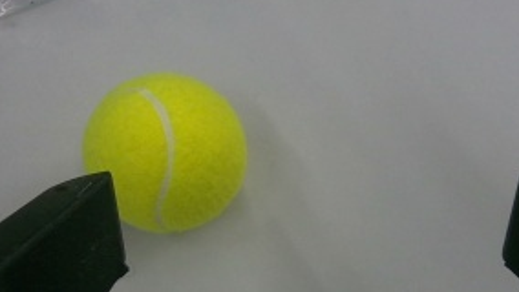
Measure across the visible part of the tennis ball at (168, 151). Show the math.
Actual size ≈ 6.2 cm
Edge pixels: (119, 84), (215, 215)
Size in pixels = sqrt((215 - 119)^2 + (215 - 84)^2) = 162 px
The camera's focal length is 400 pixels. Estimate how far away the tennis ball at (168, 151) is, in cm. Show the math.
Depth = focal length * actual size / size in pixels = 400 * 6.2 / 162 = 15.3 cm
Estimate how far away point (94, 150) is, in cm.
14.7
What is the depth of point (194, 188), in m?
0.149
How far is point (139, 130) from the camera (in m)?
0.141
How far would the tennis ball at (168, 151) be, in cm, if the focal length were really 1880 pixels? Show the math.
Depth = focal length * actual size / size in pixels = 1880 * 6.2 / 162 = 72.0 cm
